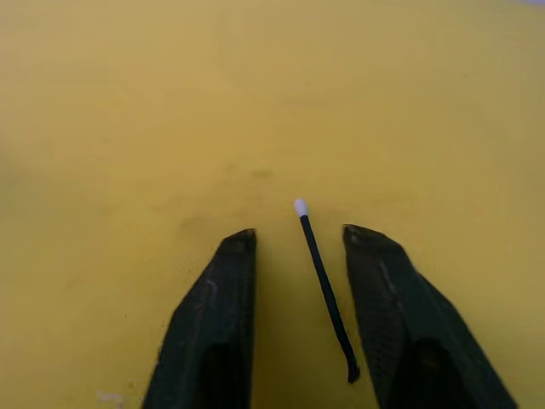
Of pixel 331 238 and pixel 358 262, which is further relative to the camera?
pixel 331 238

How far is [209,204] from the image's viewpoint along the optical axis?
0.372ft

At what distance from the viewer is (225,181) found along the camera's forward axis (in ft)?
0.391

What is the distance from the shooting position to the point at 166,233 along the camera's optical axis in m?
0.103

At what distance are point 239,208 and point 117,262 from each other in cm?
4.1

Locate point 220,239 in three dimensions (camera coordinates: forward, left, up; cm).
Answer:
(10.3, 1.6, -1.1)

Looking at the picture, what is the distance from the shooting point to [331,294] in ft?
0.314

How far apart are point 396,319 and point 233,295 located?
0.105 ft

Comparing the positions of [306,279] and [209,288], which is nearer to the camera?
[209,288]

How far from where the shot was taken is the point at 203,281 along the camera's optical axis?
72 mm

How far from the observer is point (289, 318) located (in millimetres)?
91

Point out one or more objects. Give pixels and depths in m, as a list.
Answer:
- match (324, 285): 0.097 m

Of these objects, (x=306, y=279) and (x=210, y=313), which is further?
(x=306, y=279)

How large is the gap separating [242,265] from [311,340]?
0.030 m

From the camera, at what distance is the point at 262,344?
0.086m

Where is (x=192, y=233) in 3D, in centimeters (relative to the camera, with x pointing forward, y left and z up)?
(10.3, 2.5, -1.0)

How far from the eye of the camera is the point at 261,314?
9.2 cm
